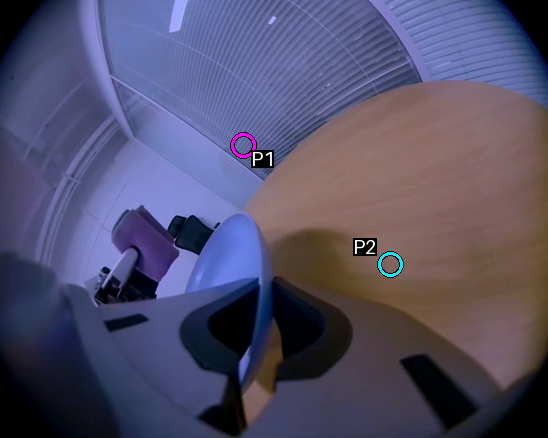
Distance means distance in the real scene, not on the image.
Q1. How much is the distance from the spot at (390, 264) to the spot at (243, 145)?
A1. 94.7 cm

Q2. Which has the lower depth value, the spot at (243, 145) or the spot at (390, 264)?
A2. the spot at (390, 264)

